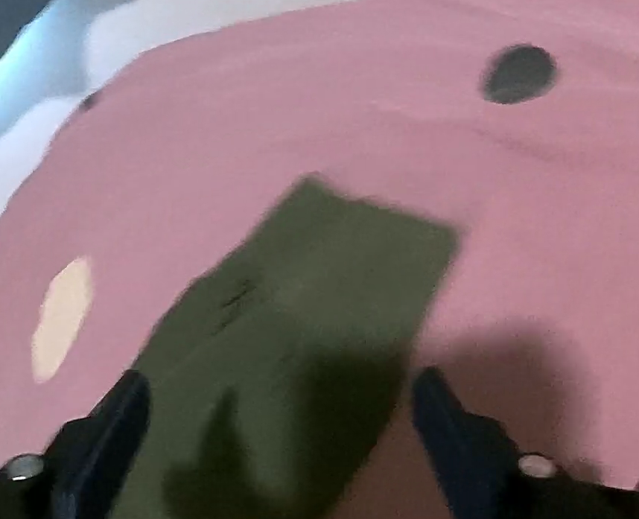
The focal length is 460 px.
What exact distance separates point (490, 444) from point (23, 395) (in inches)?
13.46

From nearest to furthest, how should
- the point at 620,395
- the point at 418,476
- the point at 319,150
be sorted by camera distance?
the point at 620,395
the point at 418,476
the point at 319,150

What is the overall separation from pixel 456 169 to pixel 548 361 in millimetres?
77

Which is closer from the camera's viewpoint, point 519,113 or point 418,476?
point 418,476

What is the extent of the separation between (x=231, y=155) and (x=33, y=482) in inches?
8.52

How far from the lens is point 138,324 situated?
0.773 ft

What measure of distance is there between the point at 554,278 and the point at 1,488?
14.3 cm

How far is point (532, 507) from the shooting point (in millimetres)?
64

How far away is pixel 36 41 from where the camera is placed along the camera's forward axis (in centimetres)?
65.4

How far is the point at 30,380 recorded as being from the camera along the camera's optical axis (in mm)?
292

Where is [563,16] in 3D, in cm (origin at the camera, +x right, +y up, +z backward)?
(10.8, 10.4, -15.9)

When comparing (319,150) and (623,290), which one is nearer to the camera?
(623,290)

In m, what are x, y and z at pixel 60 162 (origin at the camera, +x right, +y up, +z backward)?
(-0.311, 0.118, -0.486)

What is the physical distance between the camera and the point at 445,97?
0.178 metres

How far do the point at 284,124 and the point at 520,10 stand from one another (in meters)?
0.136

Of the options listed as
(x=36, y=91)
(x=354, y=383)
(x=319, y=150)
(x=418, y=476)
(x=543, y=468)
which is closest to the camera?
(x=543, y=468)

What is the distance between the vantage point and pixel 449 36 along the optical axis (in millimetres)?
195

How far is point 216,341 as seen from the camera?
0.189 metres

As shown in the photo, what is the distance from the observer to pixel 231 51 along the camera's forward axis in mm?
337

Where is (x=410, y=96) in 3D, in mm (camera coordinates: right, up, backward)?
(41, 71, -190)

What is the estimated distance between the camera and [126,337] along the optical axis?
0.235 meters

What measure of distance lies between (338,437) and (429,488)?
0.116ft

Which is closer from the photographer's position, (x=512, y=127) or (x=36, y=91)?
(x=512, y=127)
